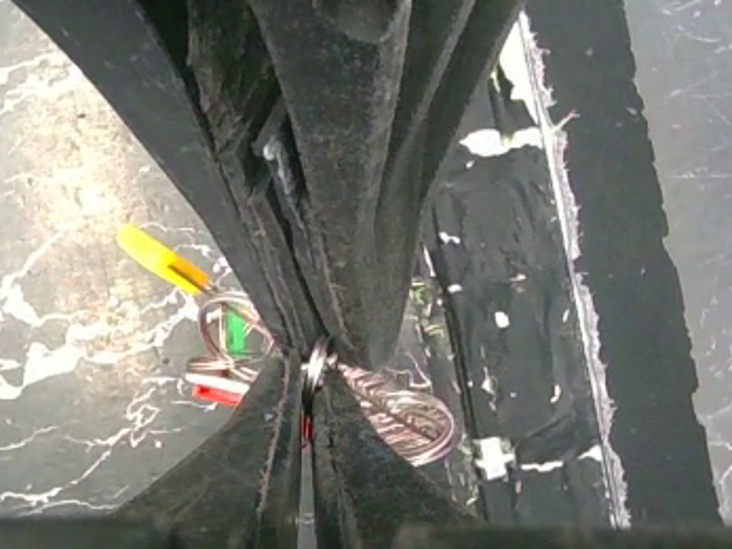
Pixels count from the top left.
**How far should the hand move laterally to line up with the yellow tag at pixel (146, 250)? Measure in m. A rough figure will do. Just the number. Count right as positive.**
-0.08

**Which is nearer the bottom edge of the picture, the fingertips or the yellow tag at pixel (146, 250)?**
the fingertips

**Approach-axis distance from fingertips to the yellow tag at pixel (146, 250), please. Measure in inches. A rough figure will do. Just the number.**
7

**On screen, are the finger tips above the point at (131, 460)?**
yes

